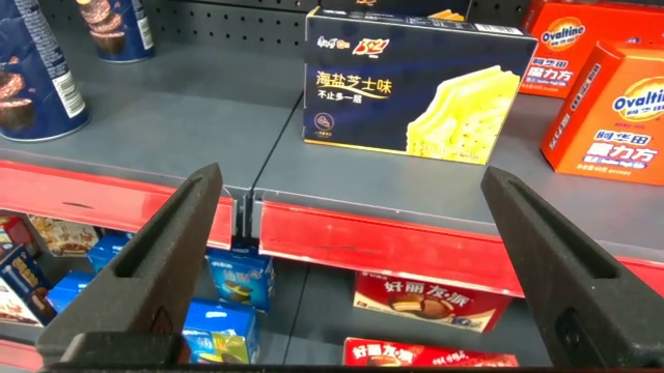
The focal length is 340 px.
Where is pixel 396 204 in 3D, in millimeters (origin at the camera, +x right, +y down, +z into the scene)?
(50, 15, 263)

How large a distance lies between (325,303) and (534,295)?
0.620 metres

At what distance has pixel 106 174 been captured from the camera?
0.277m

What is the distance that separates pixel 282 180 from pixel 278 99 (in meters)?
0.150

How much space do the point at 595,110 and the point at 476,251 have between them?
0.153 metres

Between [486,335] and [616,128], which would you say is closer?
[616,128]

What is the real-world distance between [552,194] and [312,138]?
215 mm

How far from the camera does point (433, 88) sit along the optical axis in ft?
0.926

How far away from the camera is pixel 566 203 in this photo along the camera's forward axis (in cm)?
27.7

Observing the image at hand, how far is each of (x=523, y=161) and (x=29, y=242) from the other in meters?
0.861

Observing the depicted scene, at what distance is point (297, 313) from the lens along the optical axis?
656 mm

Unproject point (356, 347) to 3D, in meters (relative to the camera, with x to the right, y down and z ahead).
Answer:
(0.037, 0.240, 0.501)

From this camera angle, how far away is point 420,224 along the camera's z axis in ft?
0.846

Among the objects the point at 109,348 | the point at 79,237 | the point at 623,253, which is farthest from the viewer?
the point at 79,237

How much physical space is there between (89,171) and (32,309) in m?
0.488

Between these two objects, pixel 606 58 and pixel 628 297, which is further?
pixel 606 58

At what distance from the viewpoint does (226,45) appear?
49.9 centimetres

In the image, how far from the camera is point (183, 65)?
44.1 centimetres

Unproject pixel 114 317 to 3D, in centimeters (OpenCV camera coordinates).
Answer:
(-4.1, 2.5, 6.3)

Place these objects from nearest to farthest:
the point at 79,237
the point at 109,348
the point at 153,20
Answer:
1. the point at 109,348
2. the point at 153,20
3. the point at 79,237

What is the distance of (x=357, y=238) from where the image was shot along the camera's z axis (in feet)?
0.858

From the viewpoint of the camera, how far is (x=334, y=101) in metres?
0.303

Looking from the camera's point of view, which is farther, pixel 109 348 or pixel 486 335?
pixel 486 335
